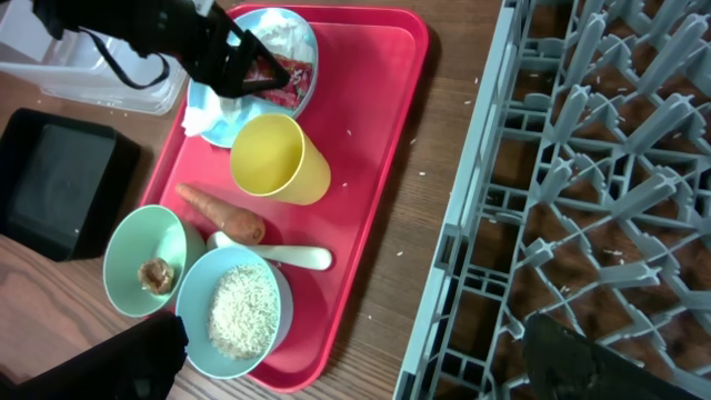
The point at (148, 51) closer than 430 millimetres to the lens? (yes/no)
yes
The point at (98, 98) closer than 300 millimetres to the lens? (yes/no)
no
The point at (478, 347) closer than 200 millimetres to the lens? (yes/no)
no
